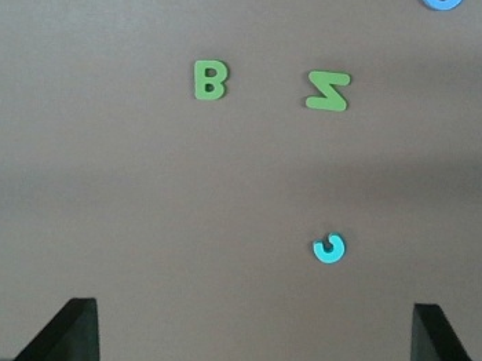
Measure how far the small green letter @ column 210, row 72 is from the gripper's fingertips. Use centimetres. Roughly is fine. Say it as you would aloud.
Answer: Twenty-eight centimetres.
